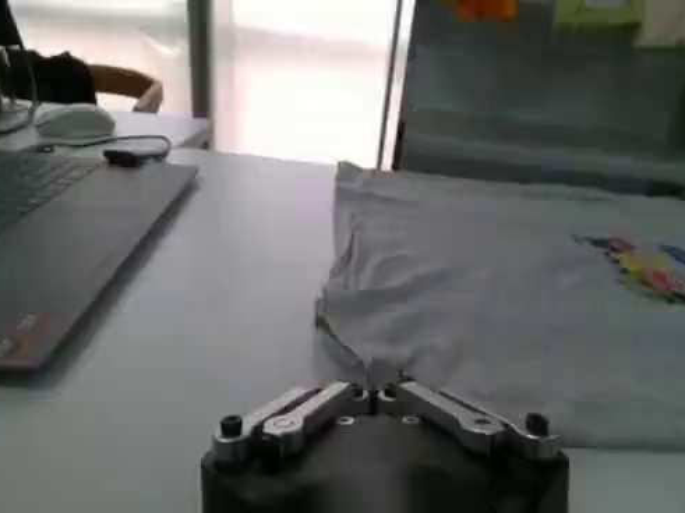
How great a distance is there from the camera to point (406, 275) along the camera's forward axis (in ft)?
1.22

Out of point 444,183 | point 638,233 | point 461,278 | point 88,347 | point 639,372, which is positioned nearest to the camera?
point 88,347

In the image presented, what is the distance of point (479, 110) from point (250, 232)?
4.124ft

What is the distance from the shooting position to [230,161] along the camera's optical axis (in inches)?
24.45

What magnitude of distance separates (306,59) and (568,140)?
91.8 centimetres

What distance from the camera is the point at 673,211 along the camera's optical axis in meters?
0.61

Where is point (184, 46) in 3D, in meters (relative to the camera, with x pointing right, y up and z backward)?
(-0.573, 0.762, -1.671)

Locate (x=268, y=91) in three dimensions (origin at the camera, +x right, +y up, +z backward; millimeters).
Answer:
(-273, 608, -1699)

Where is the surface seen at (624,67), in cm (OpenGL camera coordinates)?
(85.8, 57.6, -139.8)

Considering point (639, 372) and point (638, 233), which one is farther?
point (638, 233)

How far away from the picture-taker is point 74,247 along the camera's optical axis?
0.34 meters

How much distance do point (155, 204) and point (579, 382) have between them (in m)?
0.38

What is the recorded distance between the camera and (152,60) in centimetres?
170.2

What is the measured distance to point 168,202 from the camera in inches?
17.26

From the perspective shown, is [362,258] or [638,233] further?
[638,233]

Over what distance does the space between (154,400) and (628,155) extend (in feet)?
4.40

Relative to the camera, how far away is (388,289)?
1.130ft

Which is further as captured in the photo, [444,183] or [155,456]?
[444,183]

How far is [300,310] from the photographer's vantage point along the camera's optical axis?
1.043 feet

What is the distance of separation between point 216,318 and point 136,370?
6.2 cm

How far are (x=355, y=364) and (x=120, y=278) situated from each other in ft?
0.61

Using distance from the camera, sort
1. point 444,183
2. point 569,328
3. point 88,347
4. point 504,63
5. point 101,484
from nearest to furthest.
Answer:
point 101,484, point 88,347, point 569,328, point 444,183, point 504,63

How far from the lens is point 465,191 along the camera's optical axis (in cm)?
59.2
